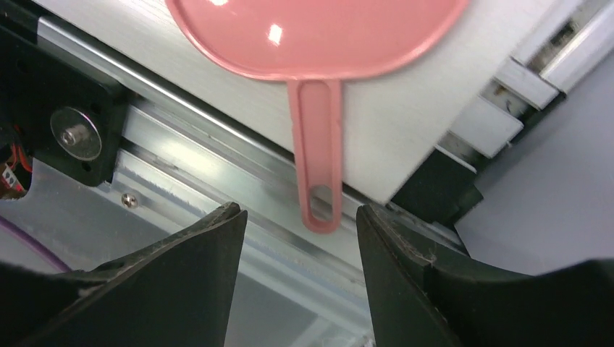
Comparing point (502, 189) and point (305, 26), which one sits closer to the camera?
point (305, 26)

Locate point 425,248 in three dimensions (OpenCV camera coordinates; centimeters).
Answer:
(3.5, 2.2, 9.0)

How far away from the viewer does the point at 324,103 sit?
0.135 m

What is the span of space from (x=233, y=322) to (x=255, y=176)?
12.9 centimetres

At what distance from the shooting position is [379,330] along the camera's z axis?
4.35 inches

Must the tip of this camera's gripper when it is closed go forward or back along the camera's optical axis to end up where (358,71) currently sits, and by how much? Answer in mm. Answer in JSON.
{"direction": "back", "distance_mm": 26}

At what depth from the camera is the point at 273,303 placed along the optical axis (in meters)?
0.215

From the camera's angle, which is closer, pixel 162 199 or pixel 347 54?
pixel 347 54

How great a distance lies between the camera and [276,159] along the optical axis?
0.163 meters

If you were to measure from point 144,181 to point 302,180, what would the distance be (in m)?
0.101

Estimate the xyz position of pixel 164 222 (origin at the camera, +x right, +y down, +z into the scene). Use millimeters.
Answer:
(-89, 31, 199)

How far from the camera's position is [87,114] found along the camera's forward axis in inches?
6.61

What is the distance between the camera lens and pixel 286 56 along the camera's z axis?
0.420 ft

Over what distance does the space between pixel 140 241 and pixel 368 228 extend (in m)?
0.164

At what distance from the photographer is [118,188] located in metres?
0.193

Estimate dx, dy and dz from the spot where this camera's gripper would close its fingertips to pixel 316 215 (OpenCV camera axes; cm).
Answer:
(0.9, 0.5, 2.2)

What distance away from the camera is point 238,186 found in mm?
175

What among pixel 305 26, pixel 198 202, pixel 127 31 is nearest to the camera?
pixel 305 26

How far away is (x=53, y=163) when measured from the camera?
18.9 cm

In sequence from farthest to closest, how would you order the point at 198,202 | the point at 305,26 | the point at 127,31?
1. the point at 198,202
2. the point at 127,31
3. the point at 305,26

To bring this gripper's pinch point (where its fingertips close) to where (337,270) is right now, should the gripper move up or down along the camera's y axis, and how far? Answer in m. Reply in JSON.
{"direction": "down", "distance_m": 0.041}

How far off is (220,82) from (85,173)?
109 millimetres

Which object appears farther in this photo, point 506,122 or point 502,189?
point 502,189

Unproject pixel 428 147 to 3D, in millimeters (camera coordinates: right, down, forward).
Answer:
(55, -11, 139)

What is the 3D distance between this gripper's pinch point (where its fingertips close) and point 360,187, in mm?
33

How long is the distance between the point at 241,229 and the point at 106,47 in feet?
0.370

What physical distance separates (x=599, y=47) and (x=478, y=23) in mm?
53
